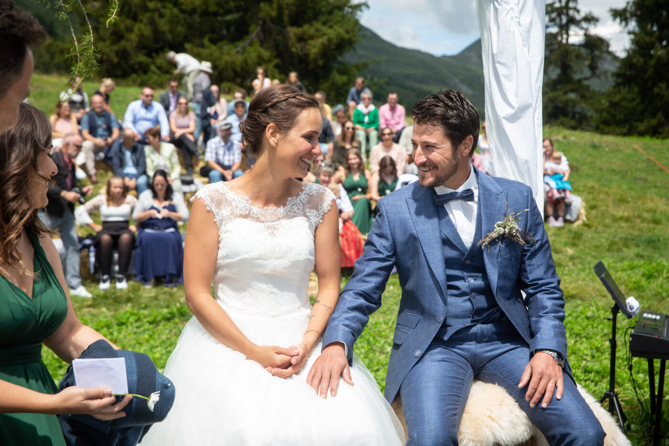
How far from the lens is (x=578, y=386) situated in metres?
3.07

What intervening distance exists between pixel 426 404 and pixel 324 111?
469 inches

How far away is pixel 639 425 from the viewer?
12.2 feet

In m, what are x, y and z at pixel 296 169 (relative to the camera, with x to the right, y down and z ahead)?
(-0.22, -0.31, 3.01)

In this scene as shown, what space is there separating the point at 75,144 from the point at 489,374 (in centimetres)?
930

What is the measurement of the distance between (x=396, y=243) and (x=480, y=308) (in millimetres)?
603

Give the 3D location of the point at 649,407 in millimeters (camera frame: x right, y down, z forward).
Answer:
(2370, 1391, 3938)

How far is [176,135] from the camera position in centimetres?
1176

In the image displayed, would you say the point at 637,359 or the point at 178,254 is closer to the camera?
the point at 637,359

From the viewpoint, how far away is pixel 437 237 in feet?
9.89

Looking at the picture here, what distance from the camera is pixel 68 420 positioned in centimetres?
205

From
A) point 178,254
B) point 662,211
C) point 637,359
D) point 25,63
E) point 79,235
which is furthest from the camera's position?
point 662,211

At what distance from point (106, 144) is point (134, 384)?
403 inches

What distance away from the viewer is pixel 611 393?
361cm

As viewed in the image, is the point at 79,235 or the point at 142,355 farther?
the point at 79,235

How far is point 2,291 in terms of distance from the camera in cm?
189

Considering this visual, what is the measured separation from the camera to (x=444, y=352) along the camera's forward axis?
2939 millimetres

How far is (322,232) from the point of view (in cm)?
320

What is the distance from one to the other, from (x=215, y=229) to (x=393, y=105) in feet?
35.6

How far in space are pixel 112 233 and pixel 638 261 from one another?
7842mm

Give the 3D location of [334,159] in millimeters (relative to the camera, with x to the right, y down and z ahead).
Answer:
(-5, -1253, 10320)

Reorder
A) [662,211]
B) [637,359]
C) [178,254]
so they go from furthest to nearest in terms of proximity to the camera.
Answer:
[662,211]
[178,254]
[637,359]

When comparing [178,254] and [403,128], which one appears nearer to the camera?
[178,254]
